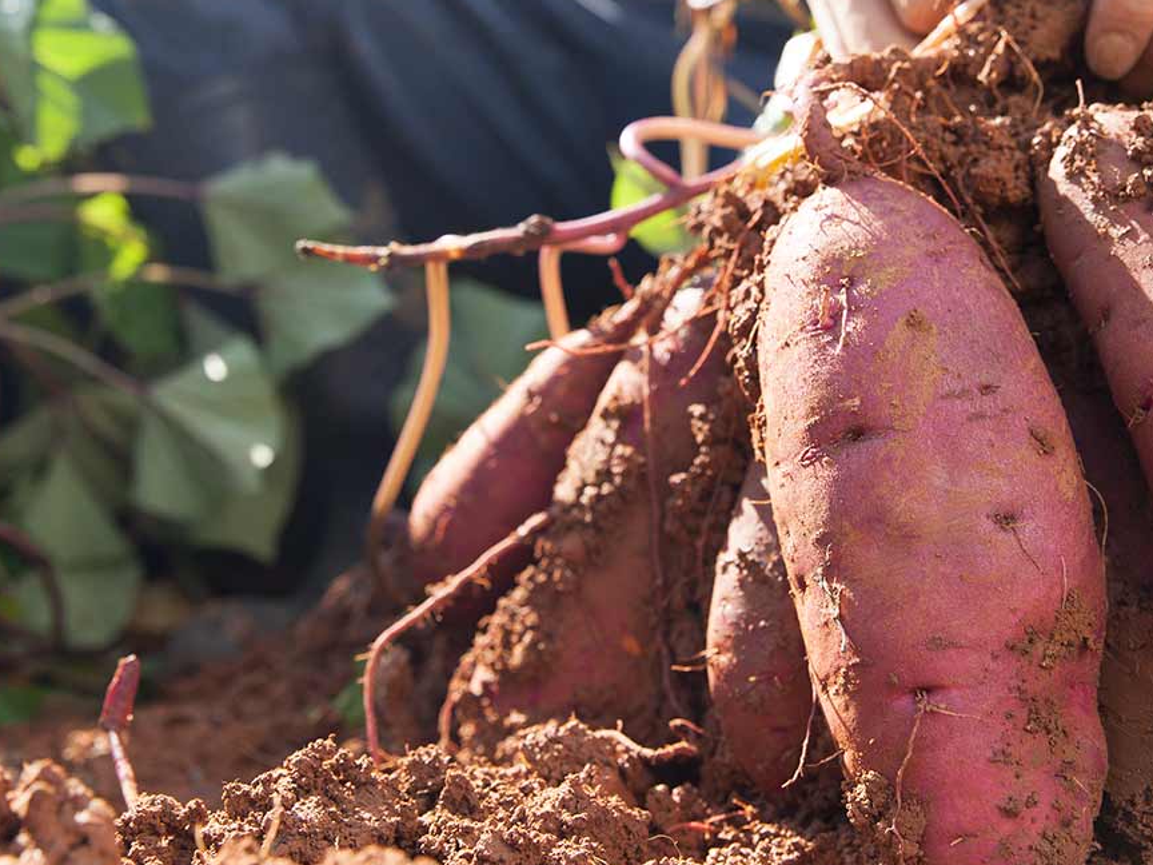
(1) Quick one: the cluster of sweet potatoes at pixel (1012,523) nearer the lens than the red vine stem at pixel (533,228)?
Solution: Yes
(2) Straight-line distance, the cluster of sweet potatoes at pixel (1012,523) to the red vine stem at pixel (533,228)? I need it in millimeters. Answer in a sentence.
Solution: The straight-line distance between the cluster of sweet potatoes at pixel (1012,523) and the red vine stem at pixel (533,228) is 159 millimeters.
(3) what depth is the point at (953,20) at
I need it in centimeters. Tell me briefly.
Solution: The point at (953,20) is at a depth of 52 centimeters.
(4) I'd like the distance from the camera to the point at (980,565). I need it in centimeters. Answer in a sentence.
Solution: The estimated depth of the point at (980,565) from the camera is 44 centimeters.
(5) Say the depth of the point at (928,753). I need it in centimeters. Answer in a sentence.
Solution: Relative to the camera, the point at (928,753) sits at a depth of 43 centimeters.
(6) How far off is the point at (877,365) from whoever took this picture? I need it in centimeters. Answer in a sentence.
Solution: Relative to the camera, the point at (877,365) sits at a depth of 45 centimeters.
